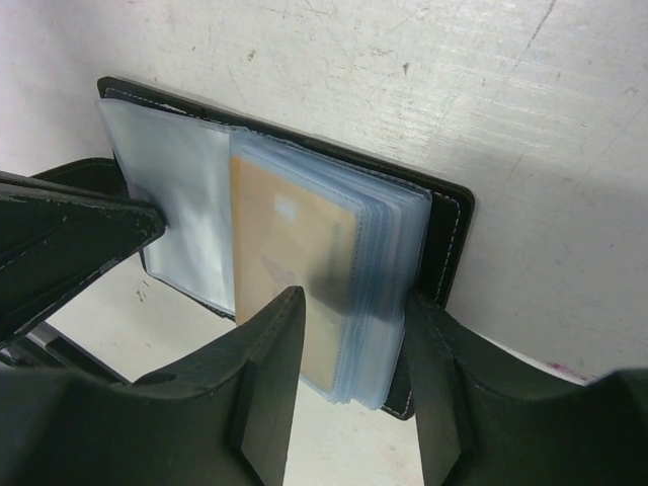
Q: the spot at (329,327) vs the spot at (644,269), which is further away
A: the spot at (329,327)
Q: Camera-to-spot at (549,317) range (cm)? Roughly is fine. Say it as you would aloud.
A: thirteen centimetres
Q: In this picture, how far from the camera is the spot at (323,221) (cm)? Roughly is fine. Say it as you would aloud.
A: fourteen centimetres
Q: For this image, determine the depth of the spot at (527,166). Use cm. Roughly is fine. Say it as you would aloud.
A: eleven centimetres
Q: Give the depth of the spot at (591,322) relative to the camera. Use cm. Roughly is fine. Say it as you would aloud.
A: twelve centimetres
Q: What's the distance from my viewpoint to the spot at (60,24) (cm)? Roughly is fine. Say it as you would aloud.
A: nineteen centimetres
